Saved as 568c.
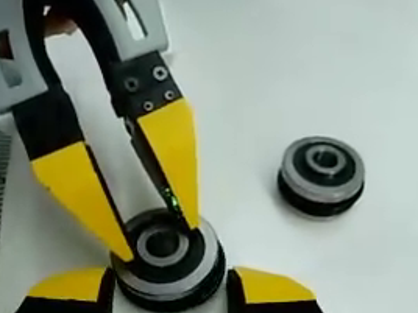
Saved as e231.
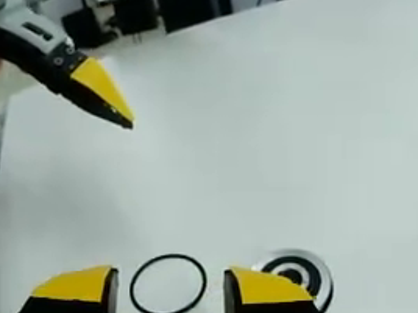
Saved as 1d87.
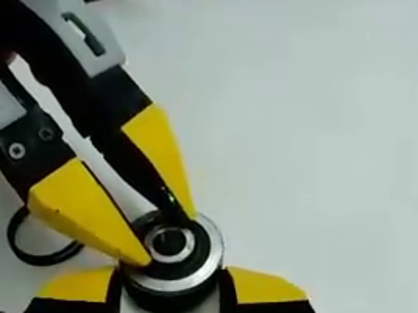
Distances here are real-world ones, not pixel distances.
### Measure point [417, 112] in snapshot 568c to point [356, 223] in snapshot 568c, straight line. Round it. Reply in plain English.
Somewhere around 12 centimeters.

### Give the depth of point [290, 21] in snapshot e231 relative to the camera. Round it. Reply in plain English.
53 centimeters or so.

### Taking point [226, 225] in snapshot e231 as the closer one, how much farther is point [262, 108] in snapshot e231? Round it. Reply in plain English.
I'd say 11 centimeters.

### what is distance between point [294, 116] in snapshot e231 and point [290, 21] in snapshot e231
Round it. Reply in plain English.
The distance is about 32 centimeters.

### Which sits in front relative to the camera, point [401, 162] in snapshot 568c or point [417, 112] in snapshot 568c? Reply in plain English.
Closer: point [401, 162] in snapshot 568c

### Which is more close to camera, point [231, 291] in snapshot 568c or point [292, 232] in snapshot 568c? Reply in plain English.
Point [231, 291] in snapshot 568c, it seems.

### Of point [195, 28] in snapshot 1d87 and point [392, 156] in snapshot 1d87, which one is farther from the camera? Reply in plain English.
Farther: point [195, 28] in snapshot 1d87

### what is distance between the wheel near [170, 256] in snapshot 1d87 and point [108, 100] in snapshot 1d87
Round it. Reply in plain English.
That's roughly 6 centimeters.

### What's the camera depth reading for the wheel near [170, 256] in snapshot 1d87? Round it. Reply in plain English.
Maybe 12 centimeters.

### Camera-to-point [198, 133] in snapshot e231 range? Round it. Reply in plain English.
Estimated at 30 centimeters.

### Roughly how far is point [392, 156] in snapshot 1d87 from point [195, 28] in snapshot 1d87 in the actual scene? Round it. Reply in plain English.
The distance is about 27 centimeters.

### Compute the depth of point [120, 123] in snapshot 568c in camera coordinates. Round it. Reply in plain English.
About 21 centimeters.

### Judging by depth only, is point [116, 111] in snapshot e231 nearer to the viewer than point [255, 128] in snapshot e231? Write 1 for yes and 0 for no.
1

